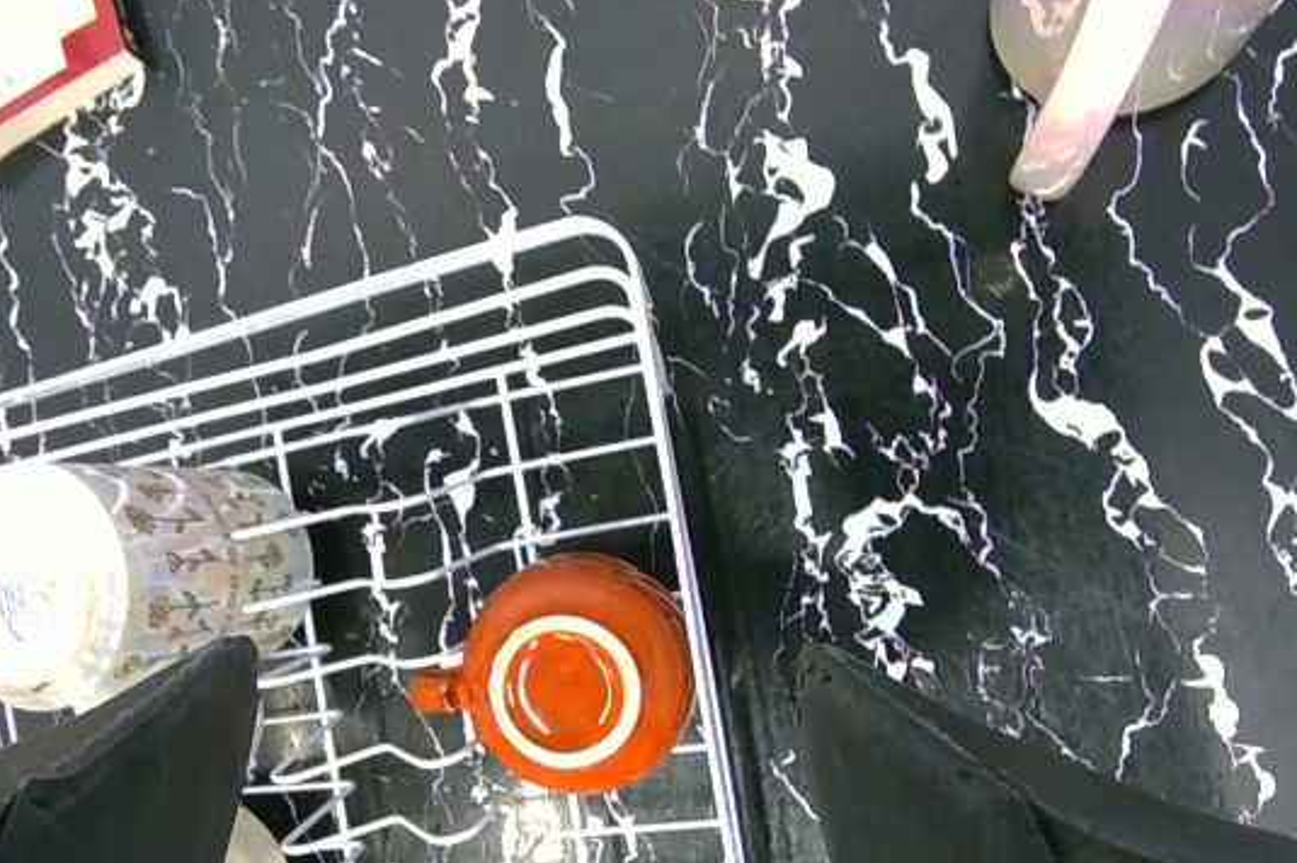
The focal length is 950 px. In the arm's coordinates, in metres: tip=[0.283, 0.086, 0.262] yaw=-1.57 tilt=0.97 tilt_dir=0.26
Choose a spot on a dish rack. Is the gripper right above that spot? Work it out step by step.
Dish rack: at (454, 413)
Spot straight below the gripper: (714, 625)
Offset right in the image ≈ -0.125 m
Offset up in the image ≈ 0.092 m
Image right, in the arm's axes = (cos(yaw), sin(yaw)) = (cos(-1.57), sin(-1.57)) = (0.001, -1.000)
Image up, in the arm's axes = (-sin(yaw), cos(yaw)) = (1.000, 0.001)
Move = offset right * image right + offset up * image up = -0.125 * (0.001, -1.000) + 0.092 * (1.000, 0.001) = (0.092, 0.125) m
Goal = tip + move = (0.283, 0.086) + (0.092, 0.125) = (0.375, 0.211) m
Length of the move = sqrt(0.092^2 + 0.125^2) = 0.155 m
Lined up (within 0.02 m)? 0.155 >= 0.02, so no
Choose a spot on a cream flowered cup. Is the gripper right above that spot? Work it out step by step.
Cream flowered cup: at (81, 575)
Spot straight below the gripper: (714, 625)
Offset right in the image ≈ -0.197 m
Offset up in the image ≈ 0.019 m
Image right, in the arm's axes = (cos(yaw), sin(yaw)) = (cos(-1.57), sin(-1.57)) = (0.001, -1.000)
Image up, in the arm's axes = (-sin(yaw), cos(yaw)) = (1.000, 0.001)
Move = offset right * image right + offset up * image up = -0.197 * (0.001, -1.000) + 0.019 * (1.000, 0.001) = (0.019, 0.197) m
Goal = tip + move = (0.283, 0.086) + (0.019, 0.197) = (0.302, 0.283) m
Length of the move = sqrt(0.019^2 + 0.197^2) = 0.198 m
Lined up (within 0.02 m)? 0.198 >= 0.02, so no
